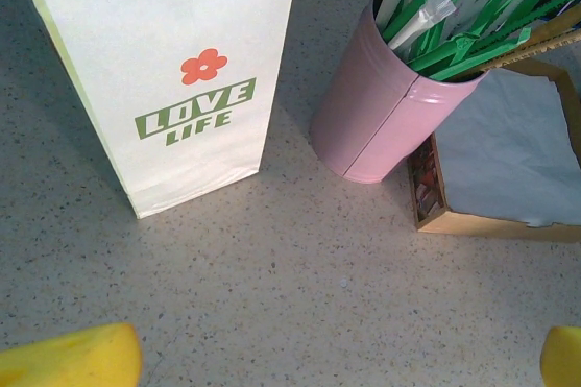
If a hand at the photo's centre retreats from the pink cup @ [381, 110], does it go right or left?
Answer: Left.
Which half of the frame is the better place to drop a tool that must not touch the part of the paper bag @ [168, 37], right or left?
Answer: Right.
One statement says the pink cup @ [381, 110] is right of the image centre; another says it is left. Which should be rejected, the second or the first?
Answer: The second.
